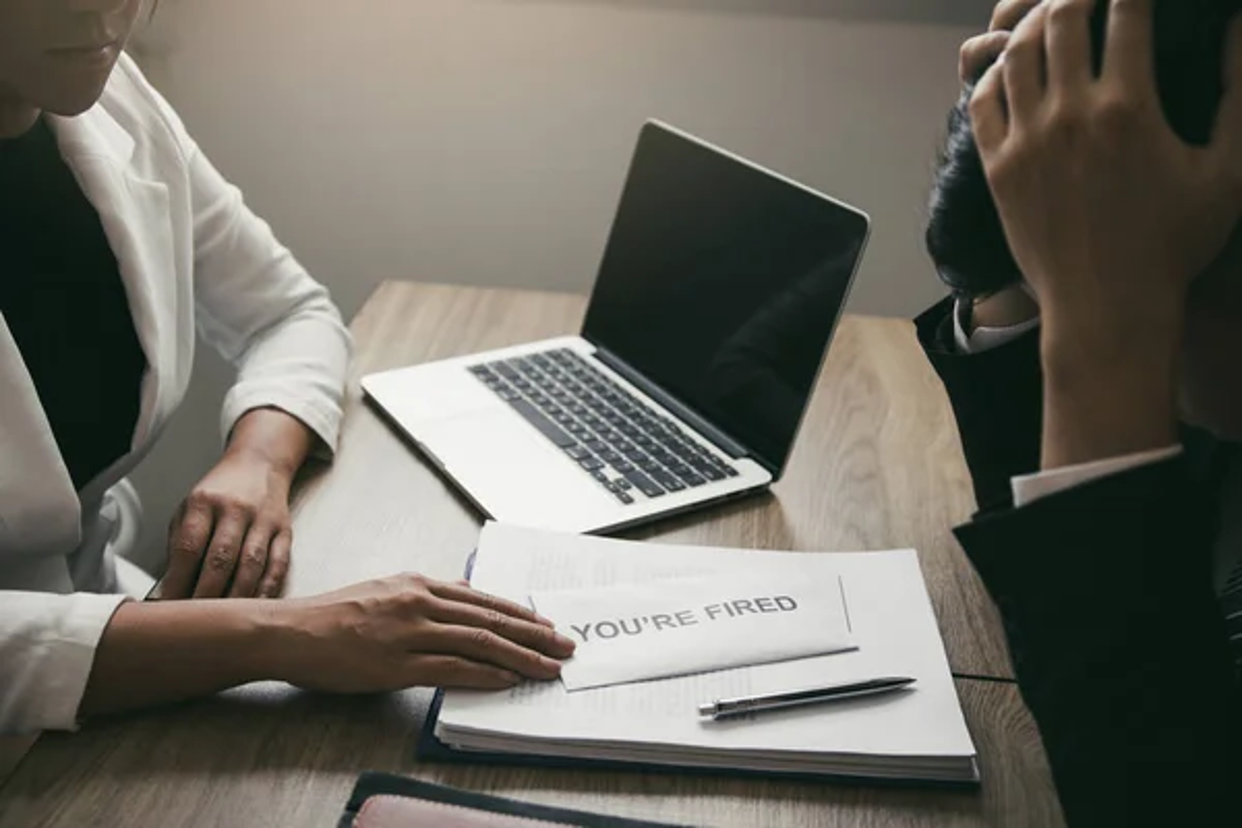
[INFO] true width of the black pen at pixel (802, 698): 0.8cm
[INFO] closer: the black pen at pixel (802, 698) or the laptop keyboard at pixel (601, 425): the black pen
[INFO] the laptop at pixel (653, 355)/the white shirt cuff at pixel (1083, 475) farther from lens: the laptop
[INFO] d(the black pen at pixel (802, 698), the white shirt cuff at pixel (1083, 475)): 21.1cm
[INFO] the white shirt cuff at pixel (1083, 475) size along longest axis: 9.4cm
